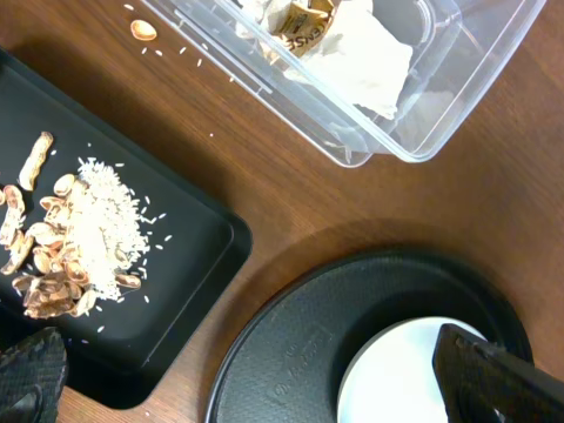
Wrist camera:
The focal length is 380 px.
Report the depth value at the point at [269, 69].
approx. 32.6 centimeters
What's the range from the camera to the point at [59, 167]?
approx. 30.0 centimeters
I want to know how far the point at [443, 354] is from the camera.
approx. 9.5 centimeters
I'd like to know how much farther the point at [367, 209] is than the point at [464, 69] from where the camera is.
approx. 8.0 centimeters
What's the range from the camera to the point at [424, 337]?
approx. 41.2 centimeters
